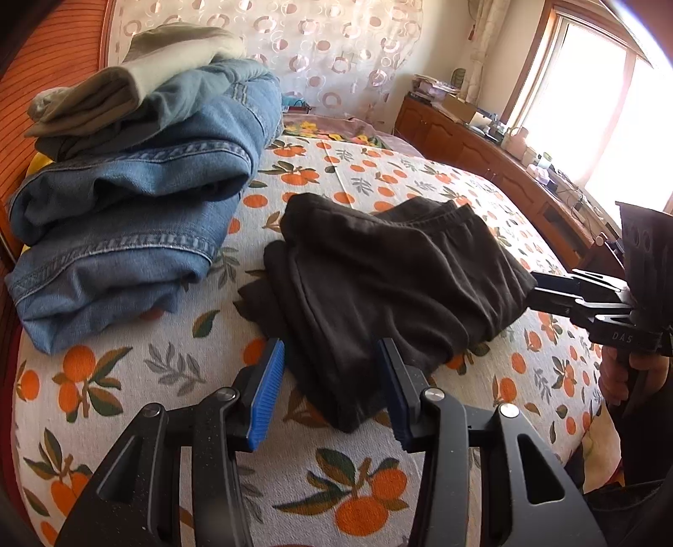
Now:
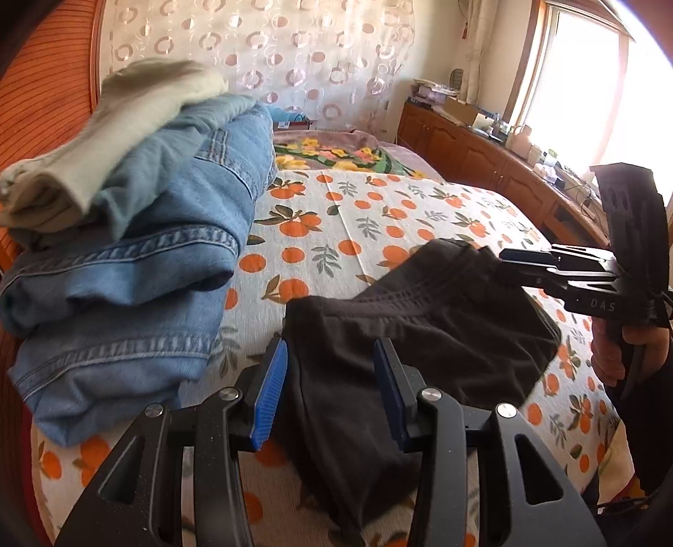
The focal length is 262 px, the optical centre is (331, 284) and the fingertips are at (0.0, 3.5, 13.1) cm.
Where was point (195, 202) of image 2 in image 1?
[222, 124]
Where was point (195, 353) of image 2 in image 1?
[200, 252]
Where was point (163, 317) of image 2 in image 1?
[176, 218]
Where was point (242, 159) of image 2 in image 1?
[258, 106]
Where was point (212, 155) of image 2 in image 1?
[235, 98]
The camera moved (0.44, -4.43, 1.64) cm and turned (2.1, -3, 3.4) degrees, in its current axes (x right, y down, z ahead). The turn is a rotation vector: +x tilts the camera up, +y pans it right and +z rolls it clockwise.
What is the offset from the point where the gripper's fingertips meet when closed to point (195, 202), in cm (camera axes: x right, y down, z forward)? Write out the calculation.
Match in image 1: (222, 124)
Lens distortion: too large to triangulate
Depth: about 11.1 cm
Right of the camera: about -6.6 cm
Down from the camera: about -4.0 cm
From the fingertips = (right, down, depth) - fingertips = (-6.6, -4.0, 11.1) - (0.0, 3.5, 13.1) = (-6.6, -7.5, -2.0) cm
If I closed now, would that point be between the fingertips? no
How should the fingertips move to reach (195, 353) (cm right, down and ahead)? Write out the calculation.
Match in image 1: (200, 252)
Lens distortion: too large to triangulate
Depth: about 11.9 cm
Right of the camera: about -7.0 cm
Down from the camera: about 3.6 cm
From the fingertips = (right, down, depth) - fingertips = (-7.0, 3.6, 11.9) - (0.0, 3.5, 13.1) = (-7.0, 0.1, -1.2) cm
If I closed now, would that point be between the fingertips? no
